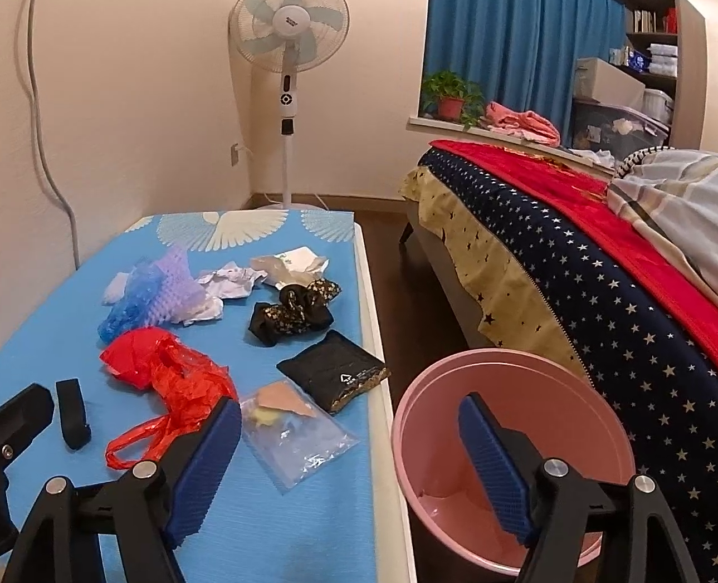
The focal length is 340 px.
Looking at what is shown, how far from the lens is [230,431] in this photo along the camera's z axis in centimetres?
9.8

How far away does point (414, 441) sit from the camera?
0.33m

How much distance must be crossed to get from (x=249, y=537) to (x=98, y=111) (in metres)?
0.65

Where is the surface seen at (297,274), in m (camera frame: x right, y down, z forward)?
(-0.074, -0.021, 0.409)

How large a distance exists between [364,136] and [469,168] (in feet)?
2.98

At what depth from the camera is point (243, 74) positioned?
117.6 centimetres

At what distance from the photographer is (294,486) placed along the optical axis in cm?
20.7

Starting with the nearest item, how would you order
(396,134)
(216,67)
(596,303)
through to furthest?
(596,303) < (216,67) < (396,134)

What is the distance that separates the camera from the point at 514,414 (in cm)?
36.2

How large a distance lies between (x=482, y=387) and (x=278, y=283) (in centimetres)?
27.1

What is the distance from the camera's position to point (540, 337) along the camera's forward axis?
0.41m

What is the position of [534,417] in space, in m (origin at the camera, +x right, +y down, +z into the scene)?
(0.210, 0.146, 0.349)

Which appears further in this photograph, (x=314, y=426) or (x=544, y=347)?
(x=544, y=347)

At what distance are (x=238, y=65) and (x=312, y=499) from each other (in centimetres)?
146.1

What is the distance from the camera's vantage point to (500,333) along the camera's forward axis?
51.3cm

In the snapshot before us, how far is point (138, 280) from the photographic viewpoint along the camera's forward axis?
33.2 centimetres

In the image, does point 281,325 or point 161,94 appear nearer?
point 281,325

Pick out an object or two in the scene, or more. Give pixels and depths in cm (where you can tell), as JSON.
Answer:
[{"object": "black strap", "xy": [71, 414], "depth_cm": 20.0}, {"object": "black gold-dotted wrapper", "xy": [294, 310], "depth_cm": 33.2}, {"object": "pink bin", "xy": [565, 417], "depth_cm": 32.0}, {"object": "black packet", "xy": [333, 372], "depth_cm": 29.8}, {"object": "clear bag", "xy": [294, 439]}, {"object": "bed", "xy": [628, 294], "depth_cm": 27.6}]
